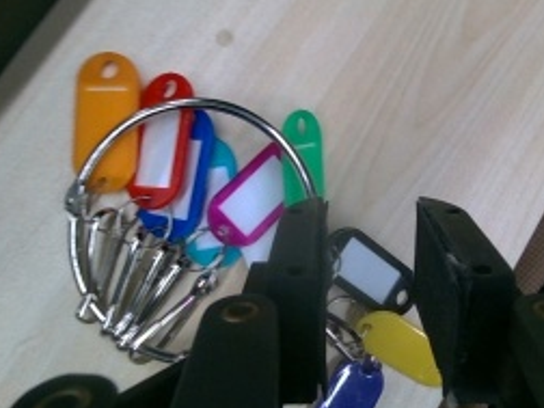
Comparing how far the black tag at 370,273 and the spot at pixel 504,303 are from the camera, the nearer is the spot at pixel 504,303.
